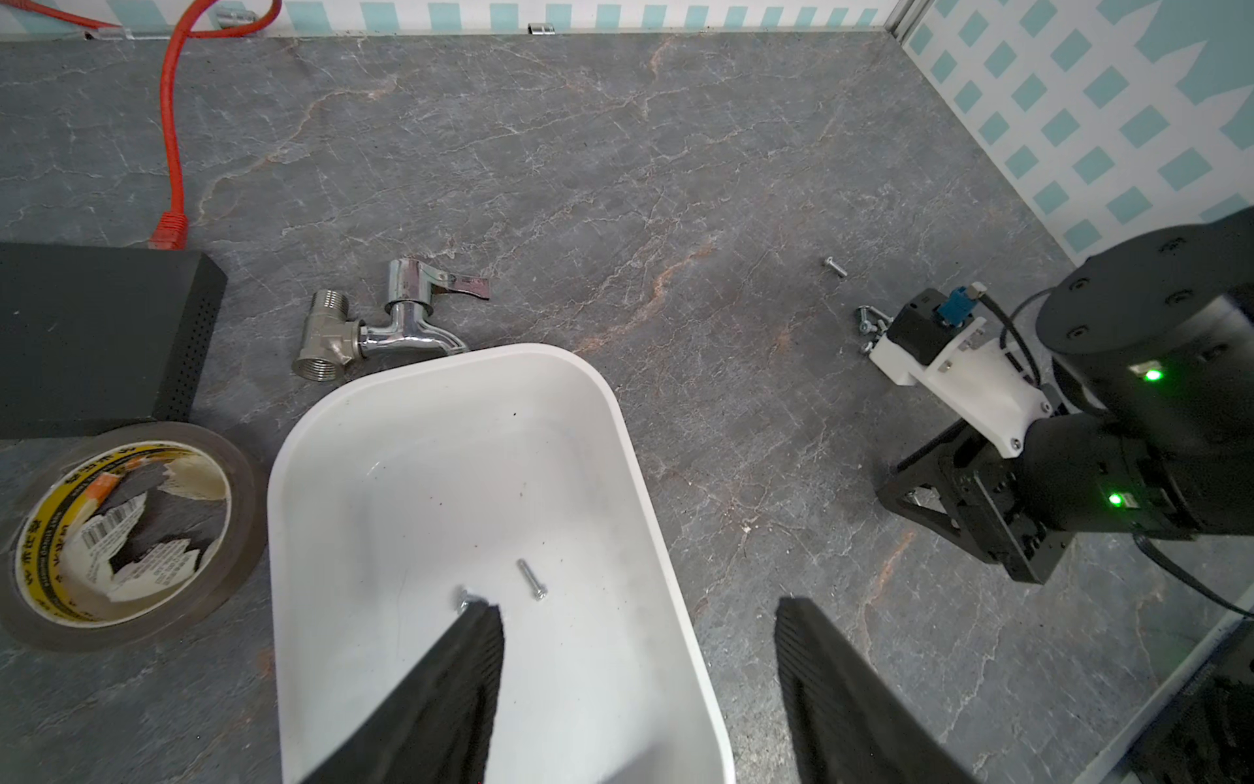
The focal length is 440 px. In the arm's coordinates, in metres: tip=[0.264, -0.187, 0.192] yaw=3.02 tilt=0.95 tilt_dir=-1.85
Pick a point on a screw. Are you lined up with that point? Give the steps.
Screw: pixel (537, 589)
Going straight down, the gripper lands at: (566, 619)
Gap right in the picture ≈ -0.017 m
Gap up in the picture ≈ 0.014 m
Picture right, in the arm's axes = (cos(yaw), sin(yaw)) = (cos(3.02), sin(3.02)) = (-0.993, 0.121)
Picture up, in the arm's axes = (-sin(yaw), cos(yaw)) = (-0.121, -0.993)
Move = gap right · picture right + gap up · picture up = -0.017 · (-0.993, 0.121) + 0.014 · (-0.121, -0.993) = (0.015, -0.016) m
New position = tip + move = (0.264, -0.187) + (0.015, -0.016) = (0.279, -0.203) m
Length of the move = √(0.015² + (-0.016)²) = 0.022 m
Lined up (within 0.02 m)? 0.022 ≥ 0.02, so no
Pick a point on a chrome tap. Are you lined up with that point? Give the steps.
Chrome tap: pixel (337, 341)
Going straight down, the gripper lands at: (566, 619)
Gap right in the picture ≈ -0.148 m
Gap up in the picture ≈ 0.139 m
Picture right, in the arm's axes = (cos(yaw), sin(yaw)) = (cos(3.02), sin(3.02)) = (-0.993, 0.121)
Picture up, in the arm's axes = (-sin(yaw), cos(yaw)) = (-0.121, -0.993)
Move = gap right · picture right + gap up · picture up = -0.148 · (-0.993, 0.121) + 0.139 · (-0.121, -0.993) = (0.130, -0.156) m
New position = tip + move = (0.264, -0.187) + (0.130, -0.156) = (0.394, -0.343) m
Length of the move = √(0.130² + (-0.156)²) = 0.203 m
Lined up (within 0.02 m)? 0.203 ≥ 0.02, so no
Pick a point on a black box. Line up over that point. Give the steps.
Black box: pixel (137, 355)
Going straight down, the gripper lands at: (566, 619)
Gap right in the picture ≈ -0.238 m
Gap up in the picture ≈ 0.118 m
Picture right, in the arm's axes = (cos(yaw), sin(yaw)) = (cos(3.02), sin(3.02)) = (-0.993, 0.121)
Picture up, in the arm's axes = (-sin(yaw), cos(yaw)) = (-0.121, -0.993)
Move = gap right · picture right + gap up · picture up = -0.238 · (-0.993, 0.121) + 0.118 · (-0.121, -0.993) = (0.222, -0.146) m
New position = tip + move = (0.264, -0.187) + (0.222, -0.146) = (0.486, -0.333) m
Length of the move = √(0.222² + (-0.146)²) = 0.266 m
Lined up already (within 0.02 m)? 0.266 ≥ 0.02, so no
